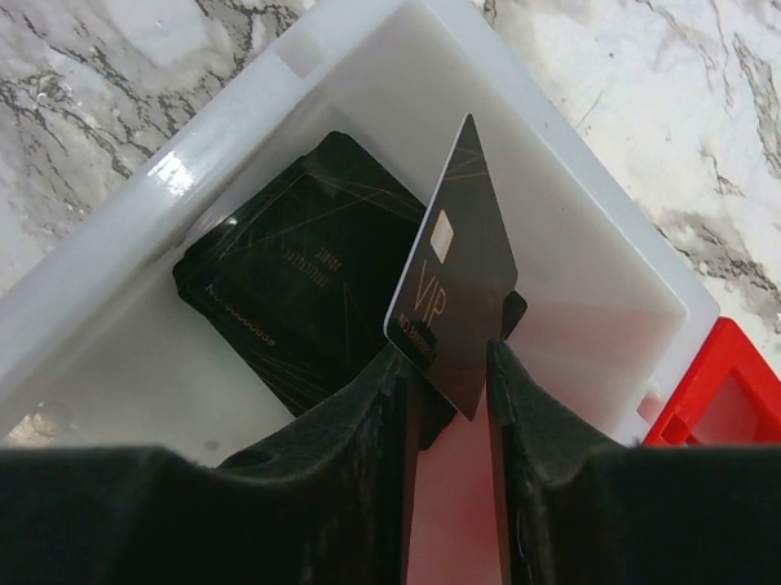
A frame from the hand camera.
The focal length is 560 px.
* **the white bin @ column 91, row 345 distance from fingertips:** 10.1 cm
